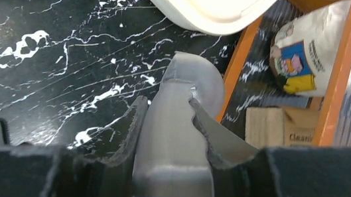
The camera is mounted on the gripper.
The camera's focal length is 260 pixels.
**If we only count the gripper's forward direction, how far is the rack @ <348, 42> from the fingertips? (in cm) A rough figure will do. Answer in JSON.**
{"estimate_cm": 12}

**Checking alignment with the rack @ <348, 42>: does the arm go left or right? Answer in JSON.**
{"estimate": "right"}

